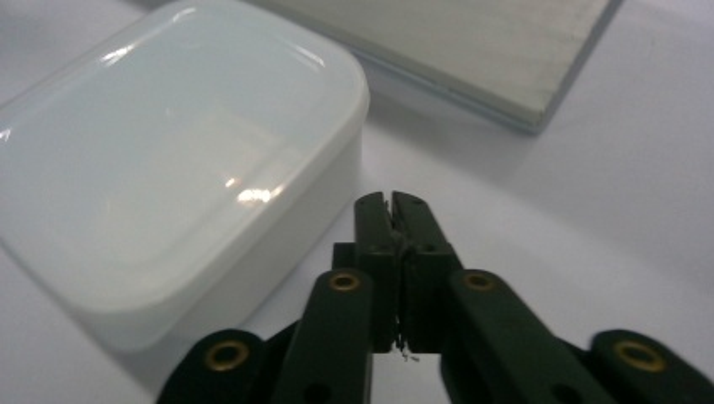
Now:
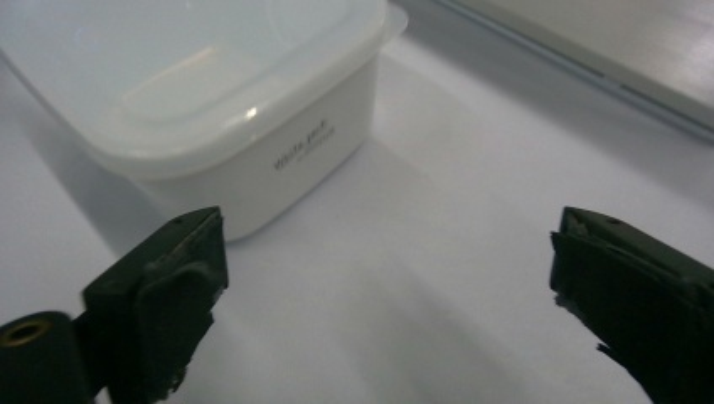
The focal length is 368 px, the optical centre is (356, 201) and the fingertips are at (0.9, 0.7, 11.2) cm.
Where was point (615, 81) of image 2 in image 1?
[444, 86]
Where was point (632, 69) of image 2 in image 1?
[462, 80]
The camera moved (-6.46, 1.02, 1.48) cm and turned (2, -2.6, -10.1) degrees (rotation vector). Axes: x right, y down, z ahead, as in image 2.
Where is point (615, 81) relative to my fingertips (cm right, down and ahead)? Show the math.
Same point in image 1: (444, 86)
Lens distortion: small
Without the rotation = (444, 86) rotated by (-2, 2.6, 10.1) degrees = (479, 117)
Parallax in x = 479 - 615 = -136 px
Pixels from centre = 479 - 356 = 123 px
Depth = (focal length * move right - pixels from centre * move ahead) / parallax = (368 * (-6.46) - 123 * 1.48) / (-136) = (-2377.28 - 182.04) / (-136) = -2559.32 / (-136) = 18.8 cm
Right of the camera ≈ 13.4 cm
Down from the camera ≈ -6.2 cm
From the fingertips = (right, down, depth) - fingertips = (13.4, -6.2, 18.8) - (0.9, 0.7, 11.2) = (12.5, -6.9, 7.6) cm
Between the fingers? no
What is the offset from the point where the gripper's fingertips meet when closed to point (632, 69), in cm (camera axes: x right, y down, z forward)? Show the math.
Same point in image 1: (462, 80)
Lens distortion: small
Without the rotation = (462, 80) rotated by (-2, 2.6, 10.1) degrees = (498, 114)
Parallax in x = 498 - 632 = -134 px
Pixels from centre = 498 - 356 = 142 px
Depth = (focal length * move right - pixels from centre * move ahead) / parallax = (368 * (-6.46) - 142 * 1.48) / (-134) = (-2377.28 - 210.16) / (-134) = -2587.44 / (-134) = 19.3 cm
Right of the camera ≈ 14.7 cm
Down from the camera ≈ -7.0 cm
From the fingertips = (right, down, depth) - fingertips = (14.7, -7.0, 19.3) - (0.9, 0.7, 11.2) = (13.8, -7.7, 8.1) cm
Between the fingers? no
